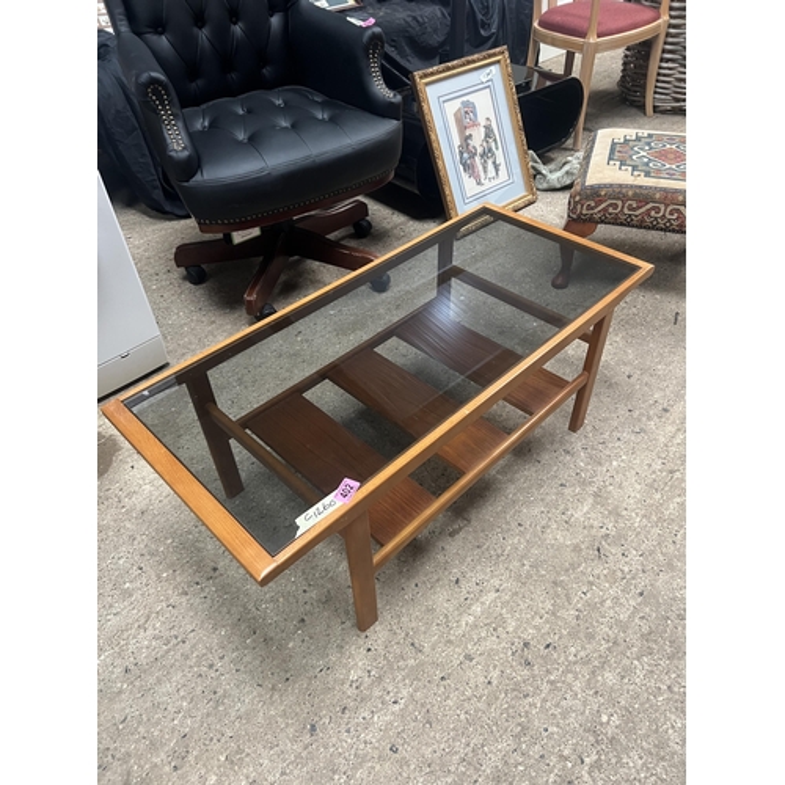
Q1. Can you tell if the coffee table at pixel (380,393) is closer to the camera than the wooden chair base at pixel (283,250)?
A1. Yes.

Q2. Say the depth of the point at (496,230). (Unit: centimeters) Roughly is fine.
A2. 180 centimeters from the camera.

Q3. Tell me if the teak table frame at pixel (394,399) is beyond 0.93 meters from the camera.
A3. Yes.

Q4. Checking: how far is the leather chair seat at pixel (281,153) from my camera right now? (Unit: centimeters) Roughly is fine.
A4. 190 centimeters from the camera.

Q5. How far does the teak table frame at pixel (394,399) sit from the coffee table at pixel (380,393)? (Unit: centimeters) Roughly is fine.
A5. It's about 4 centimeters.

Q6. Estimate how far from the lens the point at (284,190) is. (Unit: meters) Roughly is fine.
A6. Around 1.90 meters.

